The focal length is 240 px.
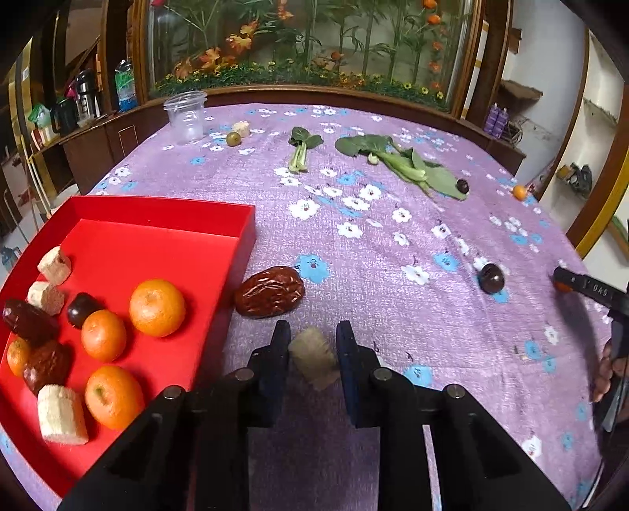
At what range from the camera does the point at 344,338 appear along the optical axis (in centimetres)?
10.8

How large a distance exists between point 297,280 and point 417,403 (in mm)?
101

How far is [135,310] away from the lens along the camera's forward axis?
109 mm

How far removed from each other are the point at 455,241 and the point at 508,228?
0.501 ft

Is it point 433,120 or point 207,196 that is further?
point 433,120

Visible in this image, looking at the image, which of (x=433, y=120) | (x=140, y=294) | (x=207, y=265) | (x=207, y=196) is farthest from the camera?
(x=433, y=120)

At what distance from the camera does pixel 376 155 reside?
0.33 metres

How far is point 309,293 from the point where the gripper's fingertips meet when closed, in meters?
0.04

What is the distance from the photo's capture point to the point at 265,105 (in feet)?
1.67

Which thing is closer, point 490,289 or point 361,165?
point 490,289

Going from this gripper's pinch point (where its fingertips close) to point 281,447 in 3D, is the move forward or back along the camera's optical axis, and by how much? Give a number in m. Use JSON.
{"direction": "back", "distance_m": 0.032}

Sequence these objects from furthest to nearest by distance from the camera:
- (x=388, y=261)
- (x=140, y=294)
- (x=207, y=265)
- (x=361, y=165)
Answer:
1. (x=361, y=165)
2. (x=388, y=261)
3. (x=207, y=265)
4. (x=140, y=294)

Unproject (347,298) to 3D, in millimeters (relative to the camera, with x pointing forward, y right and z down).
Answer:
(166, 24, 24)

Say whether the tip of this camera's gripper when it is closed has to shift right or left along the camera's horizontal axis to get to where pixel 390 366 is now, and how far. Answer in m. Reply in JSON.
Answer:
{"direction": "right", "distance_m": 0.047}

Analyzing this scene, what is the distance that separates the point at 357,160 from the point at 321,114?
0.26 m

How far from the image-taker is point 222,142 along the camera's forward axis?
337 mm

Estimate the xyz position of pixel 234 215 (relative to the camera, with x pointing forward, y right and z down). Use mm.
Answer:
(176, -61, -38)

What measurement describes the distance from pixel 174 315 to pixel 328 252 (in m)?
0.12

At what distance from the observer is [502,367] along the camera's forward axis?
0.431ft

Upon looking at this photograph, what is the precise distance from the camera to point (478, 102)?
3.397 ft

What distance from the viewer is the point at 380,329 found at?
0.15m

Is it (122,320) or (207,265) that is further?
(207,265)

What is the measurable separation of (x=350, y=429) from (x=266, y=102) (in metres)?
1.29

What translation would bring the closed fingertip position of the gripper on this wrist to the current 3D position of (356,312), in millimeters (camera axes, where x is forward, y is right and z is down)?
(29, 29, -3)

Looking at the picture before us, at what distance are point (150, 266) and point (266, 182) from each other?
0.15m

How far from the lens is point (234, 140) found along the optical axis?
0.32 metres

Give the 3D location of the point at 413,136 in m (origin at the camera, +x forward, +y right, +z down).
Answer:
(0.462, 0.228, -0.293)
